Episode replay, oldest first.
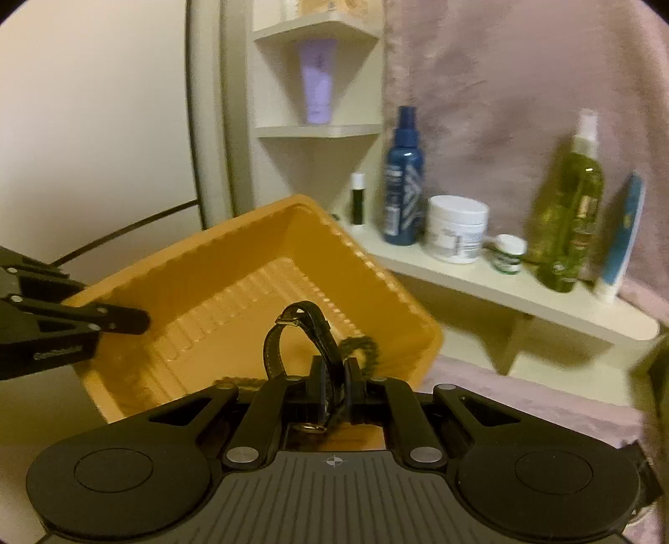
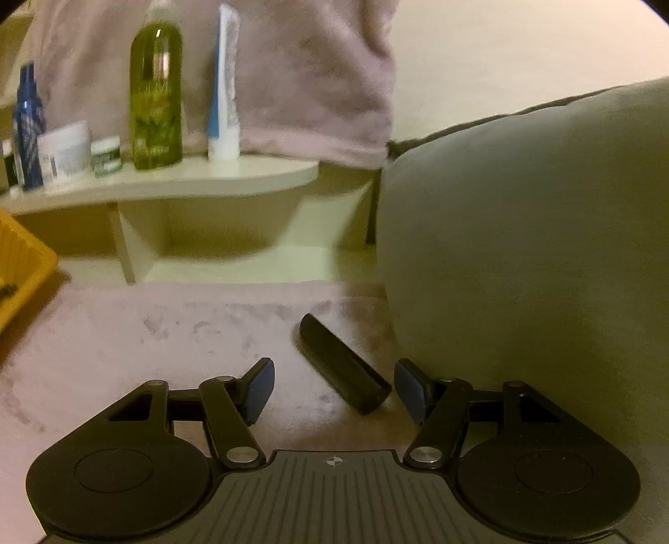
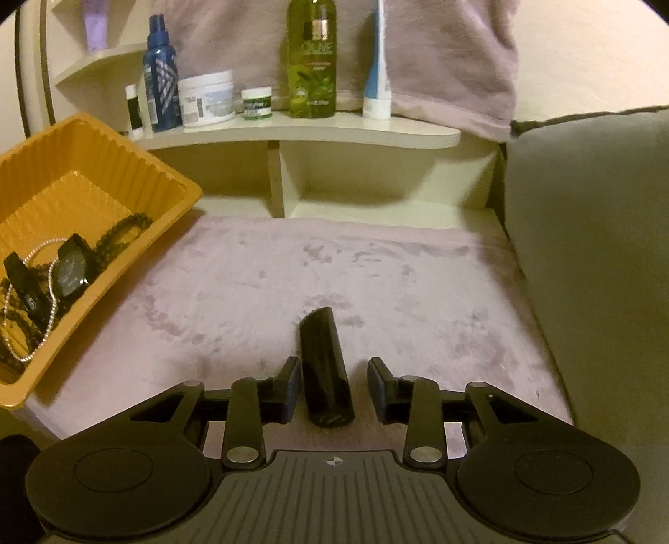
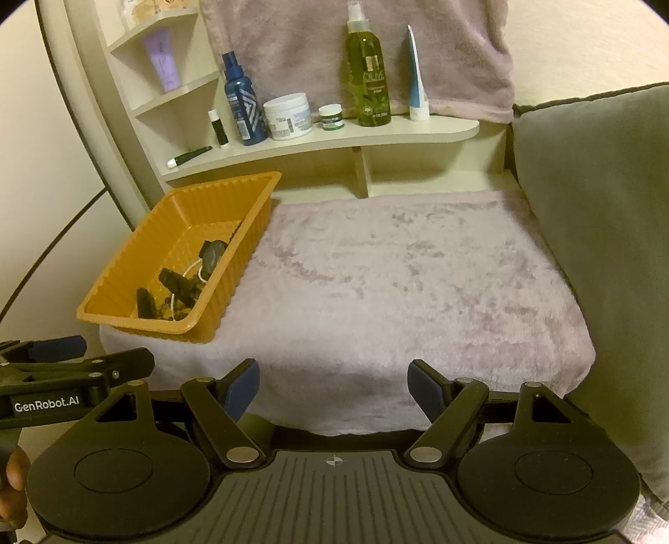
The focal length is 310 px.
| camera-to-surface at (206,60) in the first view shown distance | 0.38 m |
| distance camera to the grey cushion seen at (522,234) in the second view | 0.10 m |
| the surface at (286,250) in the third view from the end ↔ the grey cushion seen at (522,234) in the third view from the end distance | 0.25 m |
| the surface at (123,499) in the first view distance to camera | 0.04 m |
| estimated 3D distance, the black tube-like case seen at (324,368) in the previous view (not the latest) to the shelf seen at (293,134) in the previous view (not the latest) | 0.20 m |
